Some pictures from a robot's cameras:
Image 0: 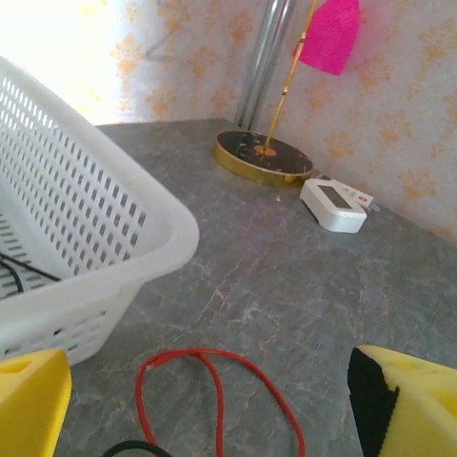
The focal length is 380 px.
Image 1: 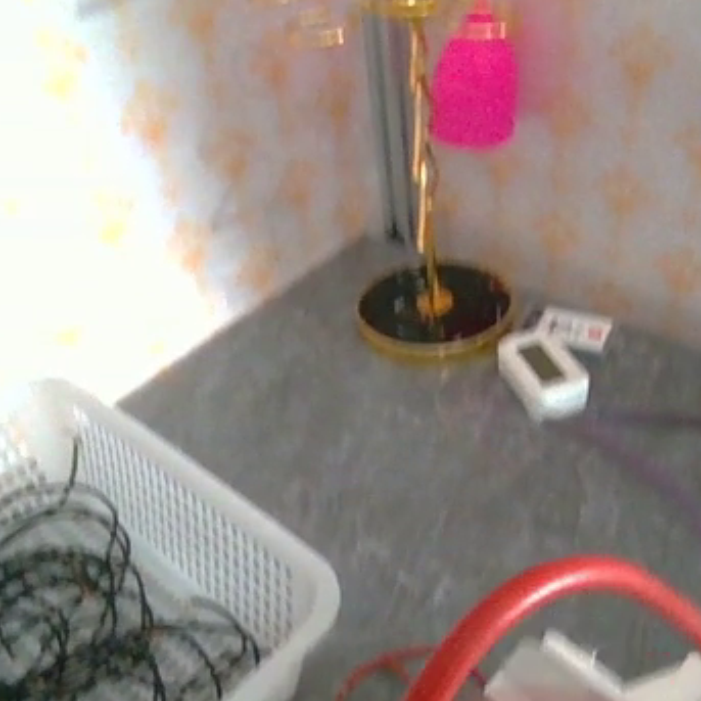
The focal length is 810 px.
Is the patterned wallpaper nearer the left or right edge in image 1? left
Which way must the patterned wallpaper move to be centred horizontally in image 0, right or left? left
